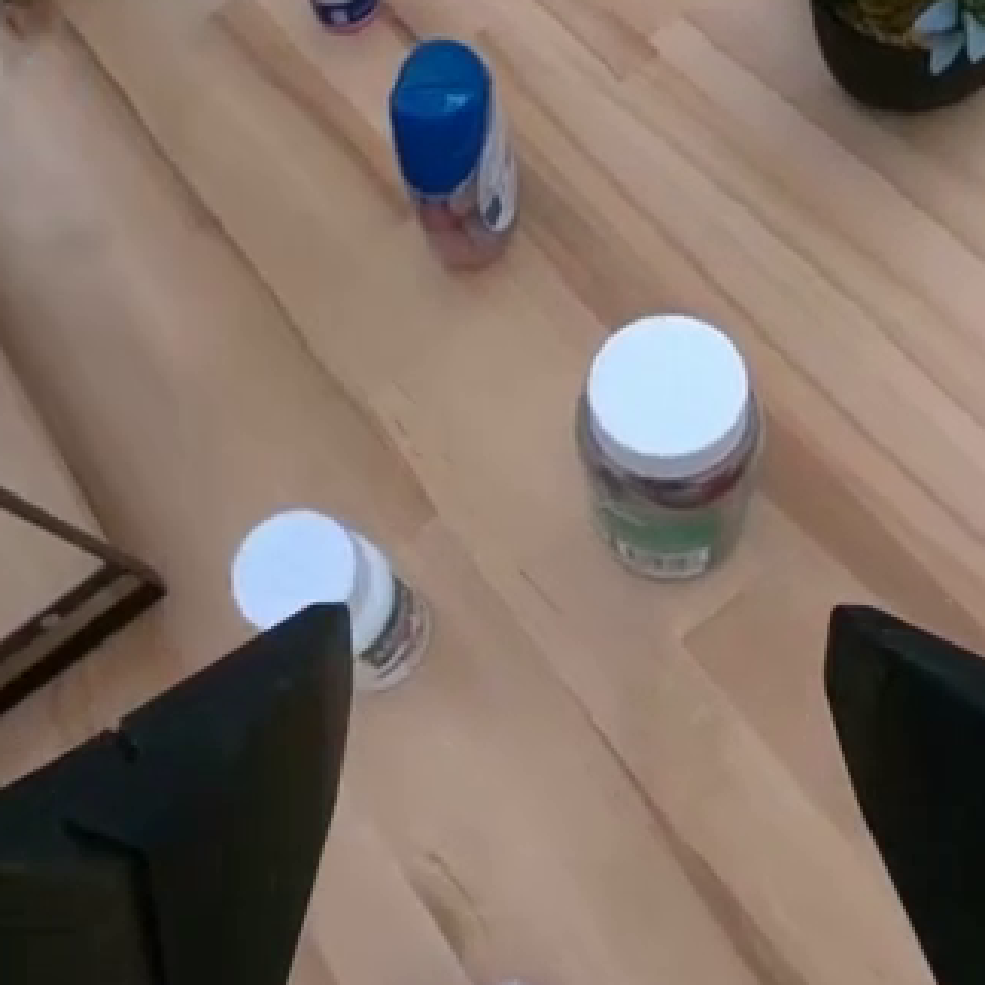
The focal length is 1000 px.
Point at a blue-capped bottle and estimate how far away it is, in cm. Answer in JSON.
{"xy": [448, 126], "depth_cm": 39.7}
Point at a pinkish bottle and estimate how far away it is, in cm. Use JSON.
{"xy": [342, 19], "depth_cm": 53.8}
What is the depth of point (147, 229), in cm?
51.8
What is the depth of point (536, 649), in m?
0.402
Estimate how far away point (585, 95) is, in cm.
50.4
